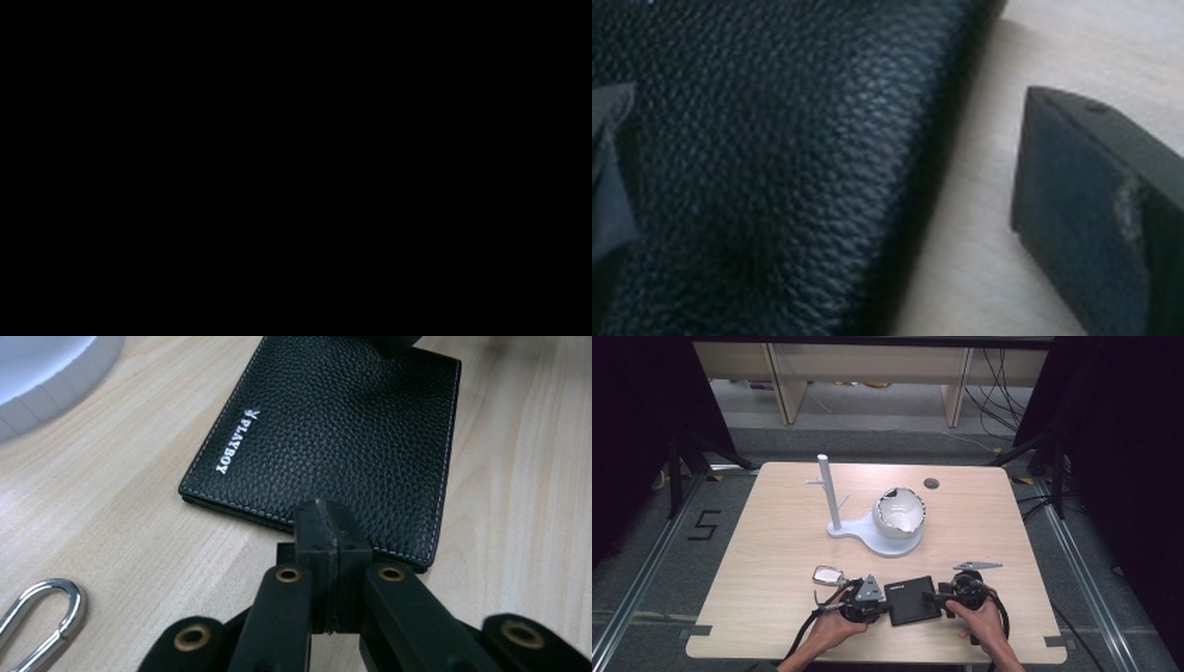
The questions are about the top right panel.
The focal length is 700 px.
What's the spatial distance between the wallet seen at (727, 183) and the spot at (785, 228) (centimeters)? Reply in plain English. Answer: From the wallet seen at (727, 183) to the spot at (785, 228) it is 1.4cm.
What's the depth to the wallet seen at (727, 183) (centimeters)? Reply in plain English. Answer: The distance between the lens and the wallet seen at (727, 183) is 12.1cm.
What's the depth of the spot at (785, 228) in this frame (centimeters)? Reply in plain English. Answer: In camera coordinates, the spot at (785, 228) has a depth of 11.6cm.
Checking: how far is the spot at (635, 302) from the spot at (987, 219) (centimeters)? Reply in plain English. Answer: The distance of the spot at (635, 302) from the spot at (987, 219) is about 6.2cm.
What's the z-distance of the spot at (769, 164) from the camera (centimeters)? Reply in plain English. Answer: The spot at (769, 164) lies at roughly 12.0cm from the camera.
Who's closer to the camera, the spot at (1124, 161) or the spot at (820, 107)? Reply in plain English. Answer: Looking at the spot at (1124, 161) and the spot at (820, 107), the camera sits closer to the spot at (1124, 161).
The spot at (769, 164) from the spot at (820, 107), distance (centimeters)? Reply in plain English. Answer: The actual distance between the spot at (769, 164) and the spot at (820, 107) is close to 1.3cm.
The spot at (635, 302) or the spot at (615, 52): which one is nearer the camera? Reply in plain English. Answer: Depth-wise, of the spot at (635, 302) and the spot at (615, 52), the nearer is the spot at (635, 302).
